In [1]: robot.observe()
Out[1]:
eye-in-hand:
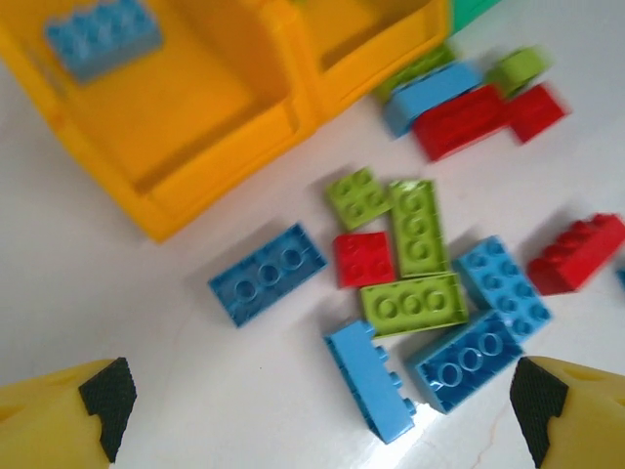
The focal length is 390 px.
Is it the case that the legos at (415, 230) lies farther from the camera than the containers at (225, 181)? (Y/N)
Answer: Y
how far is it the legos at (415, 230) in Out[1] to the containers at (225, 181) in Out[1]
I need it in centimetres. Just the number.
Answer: 12.5
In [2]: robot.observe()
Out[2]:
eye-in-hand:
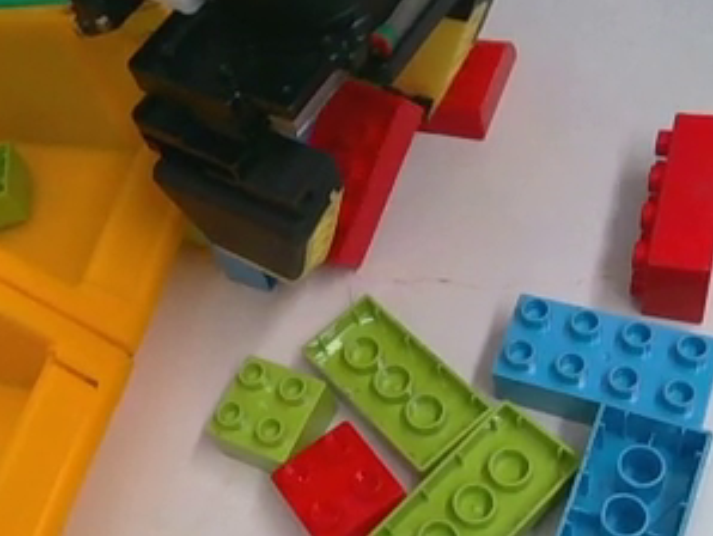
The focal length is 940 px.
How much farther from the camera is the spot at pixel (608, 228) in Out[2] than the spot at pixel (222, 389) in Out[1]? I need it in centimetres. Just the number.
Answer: 12.9
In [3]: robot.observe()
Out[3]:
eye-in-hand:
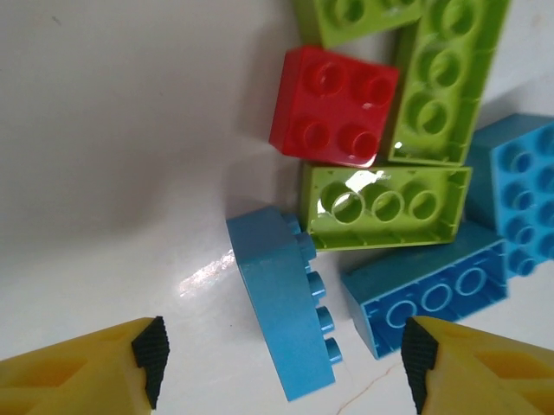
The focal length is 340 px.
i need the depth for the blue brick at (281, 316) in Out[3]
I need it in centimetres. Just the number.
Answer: 10.9
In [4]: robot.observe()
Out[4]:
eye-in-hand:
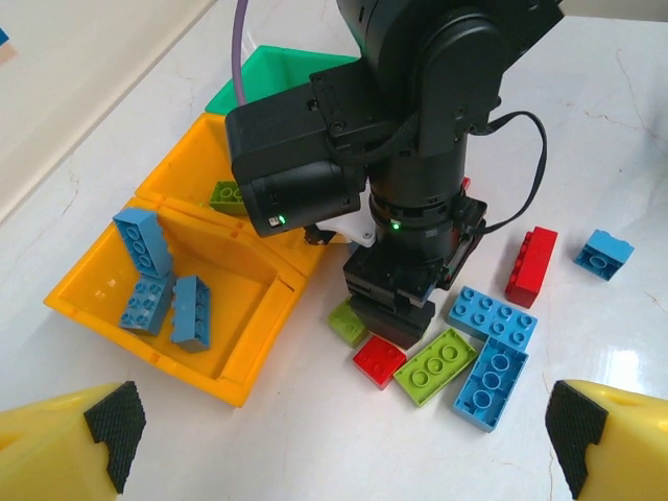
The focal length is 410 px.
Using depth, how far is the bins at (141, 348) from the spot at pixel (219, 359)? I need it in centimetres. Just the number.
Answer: 8.0
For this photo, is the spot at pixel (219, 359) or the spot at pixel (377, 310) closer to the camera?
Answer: spot at pixel (377, 310)
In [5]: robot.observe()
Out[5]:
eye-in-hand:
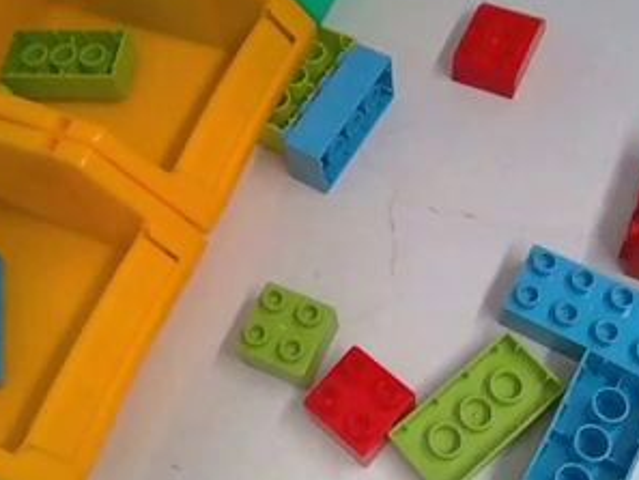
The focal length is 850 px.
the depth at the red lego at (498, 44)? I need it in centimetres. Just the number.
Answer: 40.1
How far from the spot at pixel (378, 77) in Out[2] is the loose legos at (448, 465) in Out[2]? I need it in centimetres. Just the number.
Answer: 12.1
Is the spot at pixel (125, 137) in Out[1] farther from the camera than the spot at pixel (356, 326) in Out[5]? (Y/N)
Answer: N
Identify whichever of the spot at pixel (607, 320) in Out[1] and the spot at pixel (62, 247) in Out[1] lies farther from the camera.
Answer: spot at pixel (607, 320) in Out[1]
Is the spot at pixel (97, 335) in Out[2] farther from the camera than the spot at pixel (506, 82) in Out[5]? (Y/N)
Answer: N
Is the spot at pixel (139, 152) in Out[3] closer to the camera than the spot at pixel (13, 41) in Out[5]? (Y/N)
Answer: Y
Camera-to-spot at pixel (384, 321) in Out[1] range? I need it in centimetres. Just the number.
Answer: 23.5
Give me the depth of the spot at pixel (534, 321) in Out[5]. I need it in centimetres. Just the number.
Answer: 33.8
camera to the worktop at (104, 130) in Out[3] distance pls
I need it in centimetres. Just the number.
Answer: 10.6
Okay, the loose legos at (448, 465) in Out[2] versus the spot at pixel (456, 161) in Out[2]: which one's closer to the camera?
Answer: loose legos at (448, 465) in Out[2]
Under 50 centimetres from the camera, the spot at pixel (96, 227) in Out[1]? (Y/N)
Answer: Y
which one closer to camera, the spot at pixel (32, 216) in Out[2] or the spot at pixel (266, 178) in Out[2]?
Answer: spot at pixel (266, 178) in Out[2]
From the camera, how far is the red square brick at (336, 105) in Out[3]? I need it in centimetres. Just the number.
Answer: 10.2
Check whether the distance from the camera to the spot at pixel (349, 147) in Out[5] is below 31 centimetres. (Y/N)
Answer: N
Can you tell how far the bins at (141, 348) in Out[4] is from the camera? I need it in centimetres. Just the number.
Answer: 30.3
